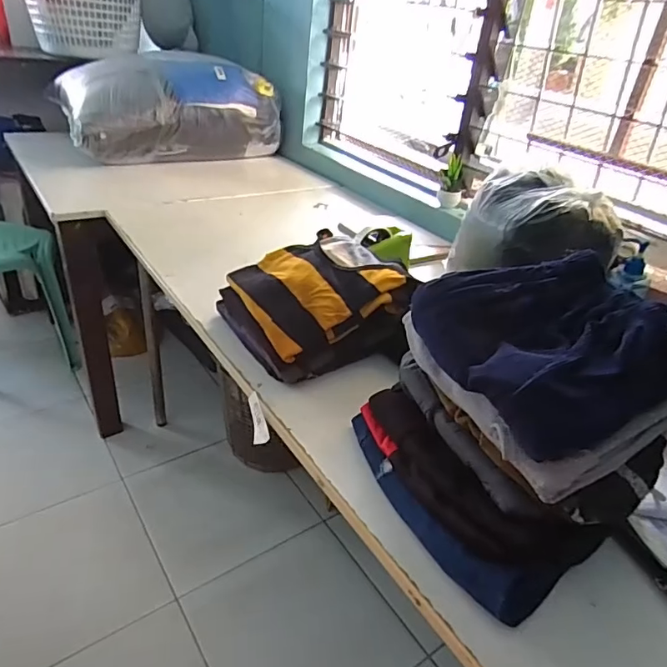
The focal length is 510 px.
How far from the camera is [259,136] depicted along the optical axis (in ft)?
5.239

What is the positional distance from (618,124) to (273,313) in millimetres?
875

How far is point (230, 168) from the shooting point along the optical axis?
1.651 metres

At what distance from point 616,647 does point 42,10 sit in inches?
84.06

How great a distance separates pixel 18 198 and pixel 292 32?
1126mm

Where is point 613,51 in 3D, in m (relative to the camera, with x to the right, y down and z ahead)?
(0.583, -0.588, 1.056)

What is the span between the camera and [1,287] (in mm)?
1935

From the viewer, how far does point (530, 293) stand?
0.500 m

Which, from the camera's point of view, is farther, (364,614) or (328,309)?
(364,614)

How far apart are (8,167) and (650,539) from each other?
2.099m

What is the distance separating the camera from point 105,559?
47.87 inches

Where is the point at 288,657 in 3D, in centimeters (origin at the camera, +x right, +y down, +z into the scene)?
(-9.2, 66.5, 104.0)

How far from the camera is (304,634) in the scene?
1065mm

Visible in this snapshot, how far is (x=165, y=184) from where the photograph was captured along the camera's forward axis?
64.48 inches

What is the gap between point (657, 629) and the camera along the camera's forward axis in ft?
1.551

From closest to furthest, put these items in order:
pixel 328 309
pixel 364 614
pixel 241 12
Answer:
1. pixel 328 309
2. pixel 364 614
3. pixel 241 12

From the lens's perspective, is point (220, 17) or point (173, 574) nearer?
point (173, 574)

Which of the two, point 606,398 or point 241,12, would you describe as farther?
point 241,12

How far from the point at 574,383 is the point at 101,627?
111.9 cm

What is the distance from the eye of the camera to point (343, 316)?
709mm

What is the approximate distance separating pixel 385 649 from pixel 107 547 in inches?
27.85

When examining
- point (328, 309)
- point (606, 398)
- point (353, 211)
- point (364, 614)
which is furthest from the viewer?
point (353, 211)

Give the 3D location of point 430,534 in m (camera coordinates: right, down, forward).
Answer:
(0.097, 0.201, 0.506)
